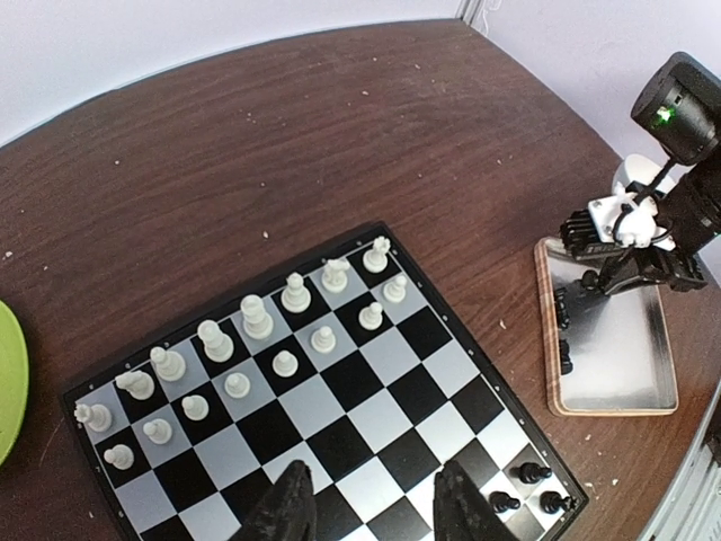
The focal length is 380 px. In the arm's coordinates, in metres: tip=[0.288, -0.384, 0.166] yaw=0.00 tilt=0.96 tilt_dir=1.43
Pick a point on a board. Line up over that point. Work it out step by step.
Board: at (407, 397)
Where the gripper would land: (329, 477)
Gap right in the image ≈ 0.050 m
Gap up in the image ≈ 0.054 m
Image right, in the arm's axes = (cos(yaw), sin(yaw)) = (cos(0.00), sin(0.00)) = (1.000, 0.000)
Image up, in the arm's axes = (-sin(yaw), cos(yaw)) = (0.000, 1.000)
Move = gap right · image right + gap up · image up = 0.050 · (1.000, 0.000) + 0.054 · (0.000, 1.000) = (0.050, 0.054) m
Target = tip + move = (0.288, -0.384) + (0.050, 0.054) = (0.338, -0.330) m
Length of the move = √(0.050² + 0.054²) = 0.074 m
Lined up to begin with (within 0.02 m)? 0.074 ≥ 0.02, so no
